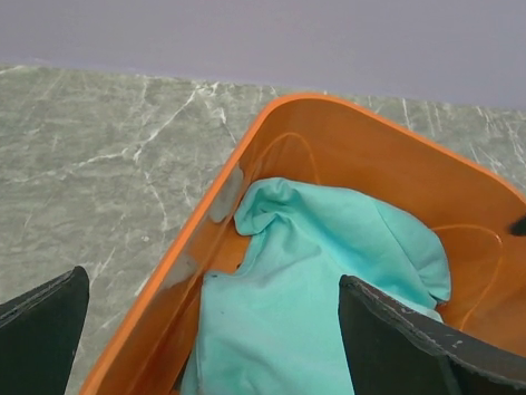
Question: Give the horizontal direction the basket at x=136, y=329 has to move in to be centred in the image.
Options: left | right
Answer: right

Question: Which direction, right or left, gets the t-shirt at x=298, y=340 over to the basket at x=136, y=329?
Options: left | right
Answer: left

